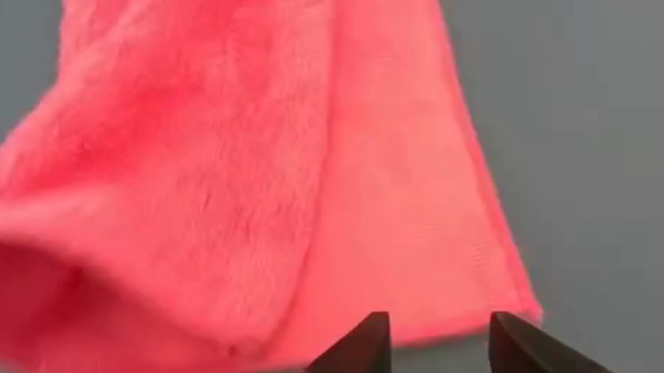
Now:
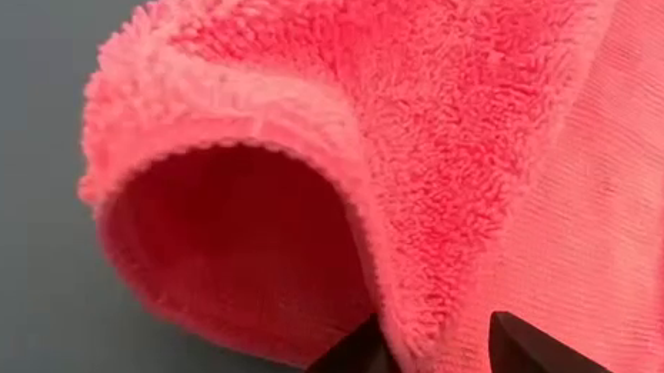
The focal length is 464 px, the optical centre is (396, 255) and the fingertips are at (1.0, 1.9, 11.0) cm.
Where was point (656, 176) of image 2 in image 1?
[443, 122]
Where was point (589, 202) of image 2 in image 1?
[385, 167]
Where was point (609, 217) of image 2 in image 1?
[410, 172]
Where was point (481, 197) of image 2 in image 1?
[276, 210]
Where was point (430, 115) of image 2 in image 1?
[212, 173]
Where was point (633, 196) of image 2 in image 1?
[426, 146]
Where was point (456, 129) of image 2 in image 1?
[238, 172]
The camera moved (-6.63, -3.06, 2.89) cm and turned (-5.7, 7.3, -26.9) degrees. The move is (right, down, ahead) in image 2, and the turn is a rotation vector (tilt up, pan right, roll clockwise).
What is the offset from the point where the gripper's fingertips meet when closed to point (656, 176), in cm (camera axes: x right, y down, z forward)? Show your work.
Same point in image 1: (443, 122)
Lens distortion: small
With the camera's turn undone = (443, 122) rotated by (5.7, -7.3, 26.9) degrees = (453, 97)
Parallax in x = 453 - 656 = -203 px
Pixels from centre = 453 - 396 = 57 px
Depth = (focal length * move right - pixels from centre * move ahead) / parallax = (464 * (-6.63) - 57 * 2.89) / (-203) = (-3076.32 - 164.73) / (-203) = -3241.05 / (-203) = 16.0 cm
Right of the camera = (x - centre x) * depth / focal length = (656 - 396) * 16.0 / 464 = 9.0 cm
Down from the camera = (y - centre y) * depth / focal length = (176 - 255) * 16.0 / 464 = -2.7 cm
From the fingertips = (right, down, depth) - fingertips = (9.0, -2.7, 16.0) - (1.0, 1.9, 11.0) = (8.0, -4.6, 5.0) cm
Is that point where the fingertips would close? no
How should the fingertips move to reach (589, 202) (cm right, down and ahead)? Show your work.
Same point in image 1: (385, 167)
Lens distortion: small
With the camera's turn undone = (385, 167) rotated by (5.7, -7.3, 26.9) degrees = (380, 110)
Parallax in x = 380 - 589 = -209 px
Pixels from centre = 380 - 396 = -16 px
Depth = (focal length * move right - pixels from centre * move ahead) / parallax = (464 * (-6.63) - (-16) * 2.89) / (-209) = (-3076.32 - (-46.24)) / (-209) = -3030.08 / (-209) = 14.5 cm
Right of the camera = (x - centre x) * depth / focal length = (589 - 396) * 14.5 / 464 = 6.0 cm
Down from the camera = (y - centre y) * depth / focal length = (202 - 255) * 14.5 / 464 = -1.7 cm
From the fingertips = (right, down, depth) - fingertips = (6.0, -1.7, 14.5) - (1.0, 1.9, 11.0) = (5.0, -3.6, 3.5) cm
Is that point where the fingertips would close? no
